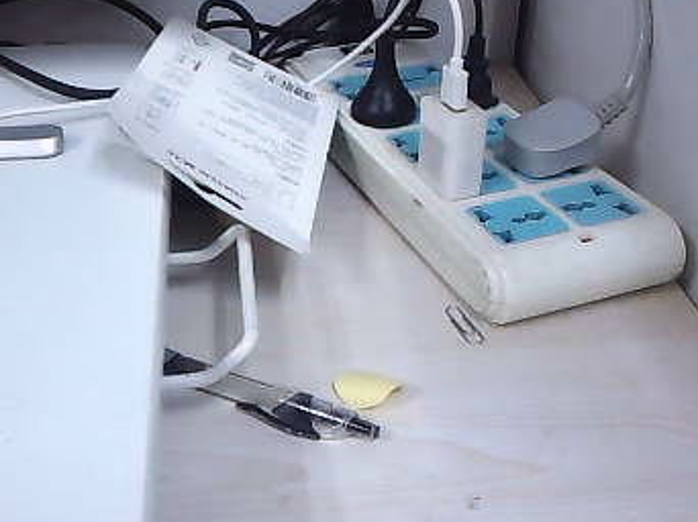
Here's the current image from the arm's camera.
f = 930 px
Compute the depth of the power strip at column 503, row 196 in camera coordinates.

0.443 meters or so.

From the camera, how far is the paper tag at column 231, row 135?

That's 0.430 meters.

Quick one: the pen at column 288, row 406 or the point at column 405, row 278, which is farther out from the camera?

I'd go with the point at column 405, row 278.

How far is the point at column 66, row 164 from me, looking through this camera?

Roughly 0.406 meters.

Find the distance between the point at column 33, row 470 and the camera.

Somewhere near 0.248 meters.

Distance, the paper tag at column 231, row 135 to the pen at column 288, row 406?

Around 0.139 meters.

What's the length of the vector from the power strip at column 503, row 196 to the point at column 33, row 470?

I get 0.265 meters.

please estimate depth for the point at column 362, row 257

The point at column 362, row 257 sits about 0.456 meters away.

